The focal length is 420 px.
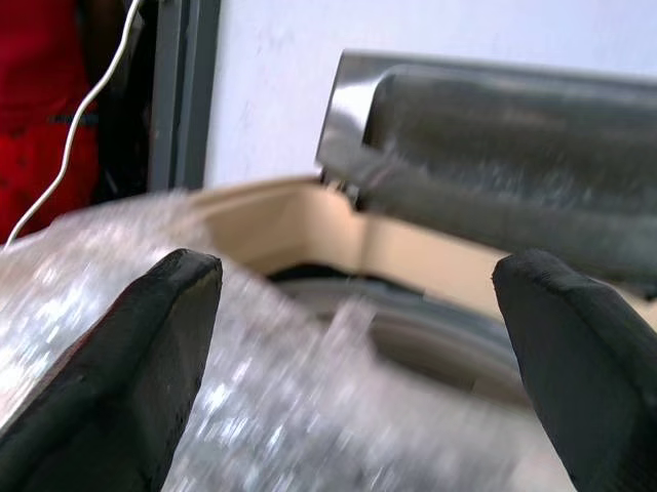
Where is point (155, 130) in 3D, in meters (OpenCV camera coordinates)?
(-0.327, -0.209, 0.783)

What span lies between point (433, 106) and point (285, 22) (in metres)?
0.37

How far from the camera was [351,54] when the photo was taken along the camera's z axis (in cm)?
44.5

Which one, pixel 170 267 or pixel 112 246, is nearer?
pixel 170 267

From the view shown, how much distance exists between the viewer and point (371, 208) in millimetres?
451

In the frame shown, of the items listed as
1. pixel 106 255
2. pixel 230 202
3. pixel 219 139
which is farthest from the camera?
pixel 219 139

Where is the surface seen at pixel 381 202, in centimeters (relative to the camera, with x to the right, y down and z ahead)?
(5.5, -4.1, 44.4)

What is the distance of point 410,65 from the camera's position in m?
0.42

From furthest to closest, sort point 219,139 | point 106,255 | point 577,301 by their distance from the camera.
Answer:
1. point 219,139
2. point 106,255
3. point 577,301

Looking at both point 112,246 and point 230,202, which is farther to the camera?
point 230,202

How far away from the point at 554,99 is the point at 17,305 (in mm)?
405

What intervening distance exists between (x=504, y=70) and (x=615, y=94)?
91mm

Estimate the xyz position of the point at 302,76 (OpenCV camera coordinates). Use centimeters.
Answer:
(-4.3, -26.3, 66.2)

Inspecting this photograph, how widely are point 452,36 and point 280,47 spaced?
0.28 m

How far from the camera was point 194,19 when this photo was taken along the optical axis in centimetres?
72.2

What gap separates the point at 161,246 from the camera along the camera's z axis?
0.21 metres

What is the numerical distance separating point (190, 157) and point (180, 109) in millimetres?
88

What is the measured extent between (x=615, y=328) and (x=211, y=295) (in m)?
0.08

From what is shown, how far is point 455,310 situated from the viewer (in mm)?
423

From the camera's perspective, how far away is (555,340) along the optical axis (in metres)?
0.08

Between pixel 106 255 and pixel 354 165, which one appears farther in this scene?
pixel 354 165

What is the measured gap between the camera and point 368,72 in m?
0.44

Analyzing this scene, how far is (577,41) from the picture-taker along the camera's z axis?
476mm
